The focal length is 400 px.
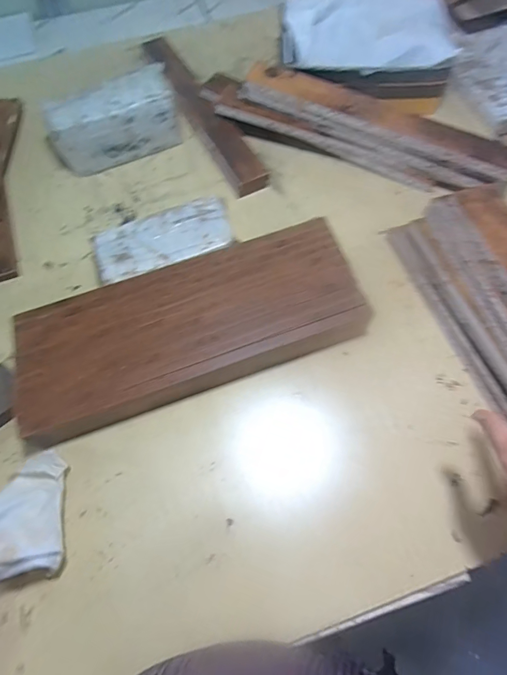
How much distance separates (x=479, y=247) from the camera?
48.3cm

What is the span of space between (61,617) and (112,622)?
57mm

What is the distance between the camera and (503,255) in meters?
0.470

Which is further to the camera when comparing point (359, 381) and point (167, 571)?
point (359, 381)

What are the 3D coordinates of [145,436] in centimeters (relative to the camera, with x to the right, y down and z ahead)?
(-14.3, 13.1, 52.6)

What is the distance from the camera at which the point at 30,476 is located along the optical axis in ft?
1.501

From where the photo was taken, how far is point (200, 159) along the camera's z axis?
741 millimetres

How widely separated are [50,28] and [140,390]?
985mm

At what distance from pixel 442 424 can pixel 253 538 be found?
0.280 metres

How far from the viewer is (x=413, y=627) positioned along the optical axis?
44.95 inches

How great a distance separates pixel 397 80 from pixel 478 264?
42.4 centimetres

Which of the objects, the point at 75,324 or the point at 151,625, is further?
the point at 75,324

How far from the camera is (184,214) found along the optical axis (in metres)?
0.604

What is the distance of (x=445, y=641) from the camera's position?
1144 mm

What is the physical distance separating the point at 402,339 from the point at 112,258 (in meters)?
0.433

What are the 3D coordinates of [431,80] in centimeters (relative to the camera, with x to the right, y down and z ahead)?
(31.7, -46.0, 71.3)

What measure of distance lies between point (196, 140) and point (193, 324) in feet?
1.380

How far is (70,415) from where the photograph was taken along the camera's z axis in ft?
1.560

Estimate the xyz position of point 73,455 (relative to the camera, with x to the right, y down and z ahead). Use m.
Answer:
(-0.233, 0.153, 0.515)

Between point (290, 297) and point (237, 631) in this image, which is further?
point (290, 297)

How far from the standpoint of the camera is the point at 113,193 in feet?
2.343
